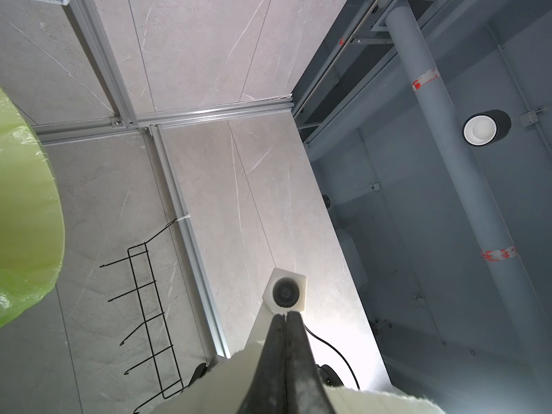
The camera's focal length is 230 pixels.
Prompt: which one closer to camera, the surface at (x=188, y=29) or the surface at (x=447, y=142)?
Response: The surface at (x=188, y=29) is nearer the lens.

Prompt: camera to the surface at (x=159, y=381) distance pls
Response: The camera is 578 mm from the surface at (x=159, y=381).

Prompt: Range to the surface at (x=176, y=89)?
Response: The camera is 614 mm from the surface at (x=176, y=89).

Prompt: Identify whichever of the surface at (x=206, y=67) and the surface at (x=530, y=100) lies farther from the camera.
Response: The surface at (x=530, y=100), by depth.

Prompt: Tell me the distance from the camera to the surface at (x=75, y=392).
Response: Somewhere near 533 mm.

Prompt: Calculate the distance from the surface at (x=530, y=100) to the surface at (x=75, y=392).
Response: Roughly 2907 mm.

